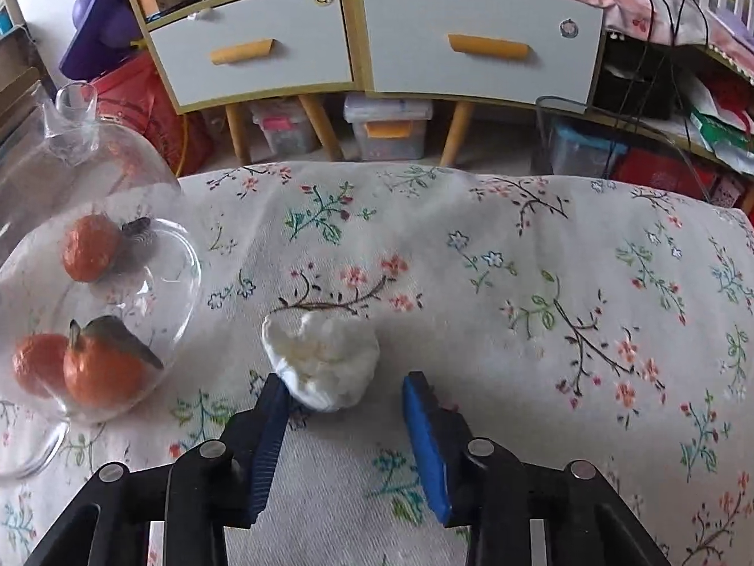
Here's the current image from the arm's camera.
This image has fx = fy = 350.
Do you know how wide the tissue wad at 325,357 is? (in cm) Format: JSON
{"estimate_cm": 3.6}
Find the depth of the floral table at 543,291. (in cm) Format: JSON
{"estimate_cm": 13.3}
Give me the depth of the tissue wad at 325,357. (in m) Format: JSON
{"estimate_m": 0.114}
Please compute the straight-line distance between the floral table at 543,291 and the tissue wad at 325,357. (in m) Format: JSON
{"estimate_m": 0.095}
